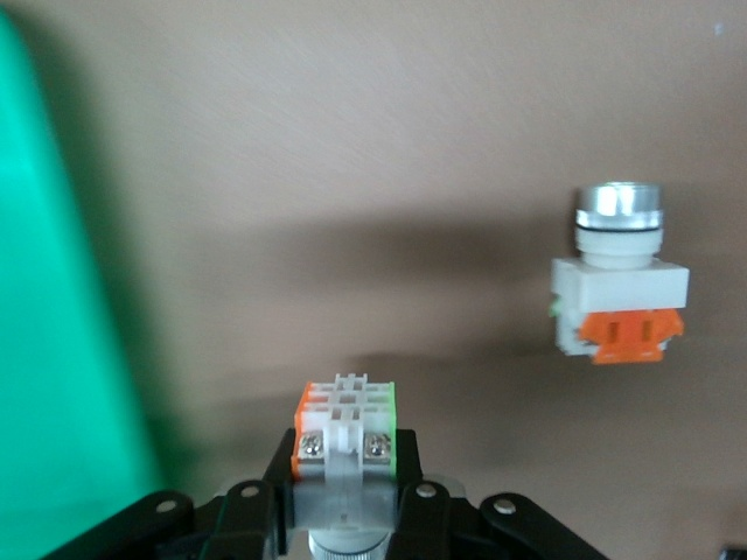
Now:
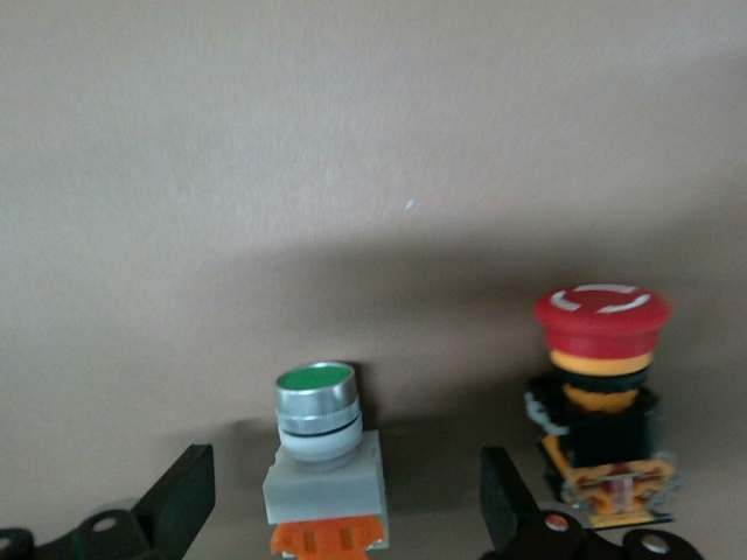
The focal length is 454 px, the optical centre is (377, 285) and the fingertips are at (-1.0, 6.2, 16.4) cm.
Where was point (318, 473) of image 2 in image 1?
[629, 269]
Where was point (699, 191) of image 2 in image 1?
out of view
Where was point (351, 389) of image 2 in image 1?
[657, 196]
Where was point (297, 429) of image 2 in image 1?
[612, 225]
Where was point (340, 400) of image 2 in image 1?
[654, 201]
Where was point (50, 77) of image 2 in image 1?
out of view
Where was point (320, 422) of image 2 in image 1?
[637, 220]
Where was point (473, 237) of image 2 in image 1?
out of view
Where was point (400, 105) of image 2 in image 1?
out of view
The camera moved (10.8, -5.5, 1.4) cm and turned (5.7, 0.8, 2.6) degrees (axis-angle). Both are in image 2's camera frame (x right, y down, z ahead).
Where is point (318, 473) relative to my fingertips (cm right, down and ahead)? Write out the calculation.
Same point in image 1: (629, 269)
Lens distortion: small
Without the rotation = (629, 269) rotated by (-5.7, -0.8, -2.6) degrees = (621, 303)
Shift in x = 621 - 318 = 303 px
Pixels from centre = 621 - 377 = 244 px
Depth = (focal length * move right - pixels from centre * move ahead) / shift = (454 * 10.8 - 244 * 1.4) / 303 = (4903.2 - 341.6) / 303 = 4561.6 / 303 = 15.1 cm
Right of the camera = (x - centre x) * depth / focal length = (318 - 377) * 15.1 / 454 = -2.0 cm
Down from the camera = (y - centre y) * depth / focal length = (473 - 285) * 15.1 / 454 = 6.3 cm
From the fingertips = (right, down, depth) - fingertips = (-2.0, 6.3, 15.1) - (-1.0, 6.2, 16.4) = (-1.0, 0.1, -1.3) cm
Would closing now pinch that exact spot? yes
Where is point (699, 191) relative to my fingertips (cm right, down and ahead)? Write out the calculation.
Same point in image 1: out of view, so can't triangulate
Depth ~ 15.5 cm
Right of the camera ~ 11.2 cm
Down from the camera ~ -3.2 cm
From the fingertips = (right, down, depth) - fingertips = (11.2, -3.2, 15.5) - (-1.0, 6.2, 16.4) = (12.2, -9.4, -0.9) cm
Would closing now pinch that exact spot? no
